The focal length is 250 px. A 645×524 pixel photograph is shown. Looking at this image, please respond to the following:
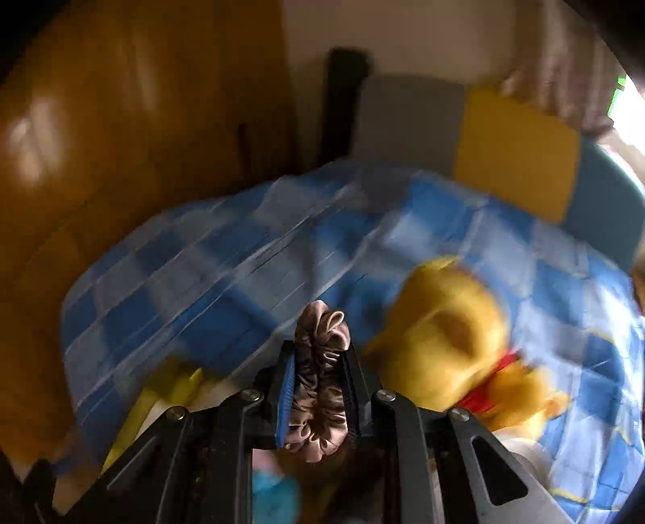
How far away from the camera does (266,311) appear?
0.387 m

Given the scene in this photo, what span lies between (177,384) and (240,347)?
11.8 cm

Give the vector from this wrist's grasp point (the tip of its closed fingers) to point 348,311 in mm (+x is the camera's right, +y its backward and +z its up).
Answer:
(46, -242, -9)

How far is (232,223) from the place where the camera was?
0.587 metres

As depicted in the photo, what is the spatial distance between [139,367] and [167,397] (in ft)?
0.310

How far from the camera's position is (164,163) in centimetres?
71.7

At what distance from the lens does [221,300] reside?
40.9 cm

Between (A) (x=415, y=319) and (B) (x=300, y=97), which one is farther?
(B) (x=300, y=97)

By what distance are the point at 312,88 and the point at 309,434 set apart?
4.300ft

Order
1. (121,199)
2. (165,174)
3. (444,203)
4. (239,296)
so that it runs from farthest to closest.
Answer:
(165,174), (121,199), (444,203), (239,296)

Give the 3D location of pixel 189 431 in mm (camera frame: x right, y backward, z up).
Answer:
(-40, -60, -47)

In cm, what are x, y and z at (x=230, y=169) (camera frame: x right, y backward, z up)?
(-38.6, -98.0, 50.4)

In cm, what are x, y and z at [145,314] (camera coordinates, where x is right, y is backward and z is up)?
(-34.1, -40.6, -6.5)

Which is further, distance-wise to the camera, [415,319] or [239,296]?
[239,296]

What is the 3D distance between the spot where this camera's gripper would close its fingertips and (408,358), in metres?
0.053

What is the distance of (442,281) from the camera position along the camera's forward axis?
171 mm

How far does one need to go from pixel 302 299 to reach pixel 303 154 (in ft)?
3.687

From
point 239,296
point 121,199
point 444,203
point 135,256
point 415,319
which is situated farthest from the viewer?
point 121,199

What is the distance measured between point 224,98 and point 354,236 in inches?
33.82

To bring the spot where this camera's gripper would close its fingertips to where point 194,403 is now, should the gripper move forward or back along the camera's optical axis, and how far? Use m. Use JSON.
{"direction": "forward", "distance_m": 0.160}

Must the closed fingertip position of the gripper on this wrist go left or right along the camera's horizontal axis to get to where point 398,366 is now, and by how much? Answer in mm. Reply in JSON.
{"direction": "right", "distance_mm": 47}

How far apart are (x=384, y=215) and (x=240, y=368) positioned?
38.4 cm

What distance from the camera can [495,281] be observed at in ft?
1.209

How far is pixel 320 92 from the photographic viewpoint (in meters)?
0.928

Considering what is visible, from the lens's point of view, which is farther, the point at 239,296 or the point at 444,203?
the point at 444,203

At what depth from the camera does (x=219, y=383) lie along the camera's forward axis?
270mm

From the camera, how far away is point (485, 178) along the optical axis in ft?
1.793
